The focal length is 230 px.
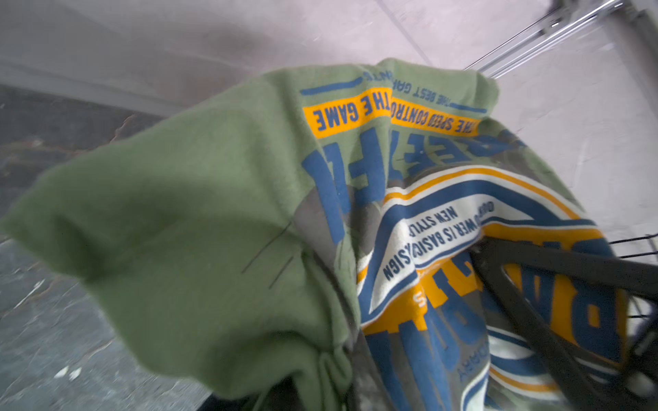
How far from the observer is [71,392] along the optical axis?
164 mm

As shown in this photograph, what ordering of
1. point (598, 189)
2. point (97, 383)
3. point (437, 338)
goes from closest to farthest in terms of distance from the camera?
point (437, 338) → point (97, 383) → point (598, 189)

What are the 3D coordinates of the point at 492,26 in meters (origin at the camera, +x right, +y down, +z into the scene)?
(0.259, -0.253, 0.361)

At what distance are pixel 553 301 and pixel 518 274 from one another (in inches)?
0.57

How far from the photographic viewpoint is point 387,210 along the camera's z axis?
107 millimetres

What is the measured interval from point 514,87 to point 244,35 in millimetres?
433

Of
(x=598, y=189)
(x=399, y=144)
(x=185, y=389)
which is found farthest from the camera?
(x=598, y=189)

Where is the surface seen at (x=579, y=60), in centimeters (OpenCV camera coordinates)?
(37.7, -19.3, 34.3)

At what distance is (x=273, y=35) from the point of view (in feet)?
0.872

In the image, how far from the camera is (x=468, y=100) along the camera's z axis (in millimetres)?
135

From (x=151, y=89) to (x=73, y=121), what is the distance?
0.088 metres

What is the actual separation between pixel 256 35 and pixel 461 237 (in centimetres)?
28.1

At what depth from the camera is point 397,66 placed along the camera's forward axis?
11.8cm

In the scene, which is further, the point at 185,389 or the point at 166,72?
the point at 166,72

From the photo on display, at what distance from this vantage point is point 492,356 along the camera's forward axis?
0.362 feet

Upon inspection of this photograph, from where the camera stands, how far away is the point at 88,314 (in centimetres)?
18.1

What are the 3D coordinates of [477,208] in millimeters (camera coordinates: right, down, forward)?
(74, 5, 113)

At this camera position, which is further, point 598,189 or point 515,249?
point 598,189

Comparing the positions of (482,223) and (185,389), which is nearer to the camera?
(482,223)

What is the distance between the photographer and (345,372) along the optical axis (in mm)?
66

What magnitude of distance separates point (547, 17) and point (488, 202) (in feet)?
1.454

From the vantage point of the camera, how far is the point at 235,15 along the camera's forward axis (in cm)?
23.3

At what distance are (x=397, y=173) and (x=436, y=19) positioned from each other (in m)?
0.310
